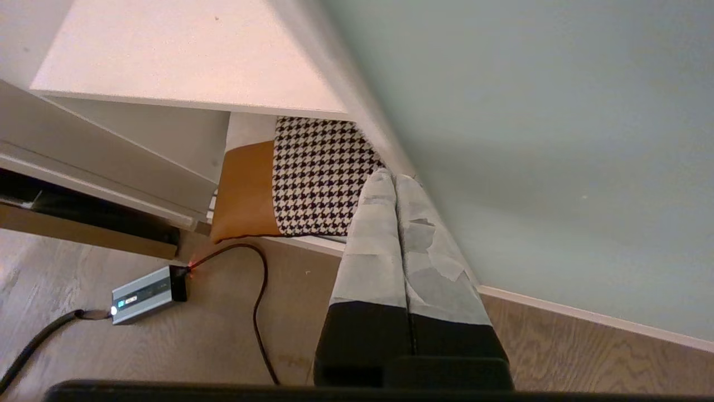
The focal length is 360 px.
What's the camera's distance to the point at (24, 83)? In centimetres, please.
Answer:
58.5 centimeters
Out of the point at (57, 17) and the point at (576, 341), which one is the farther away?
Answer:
the point at (576, 341)
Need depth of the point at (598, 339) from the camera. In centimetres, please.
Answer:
68.9 centimeters
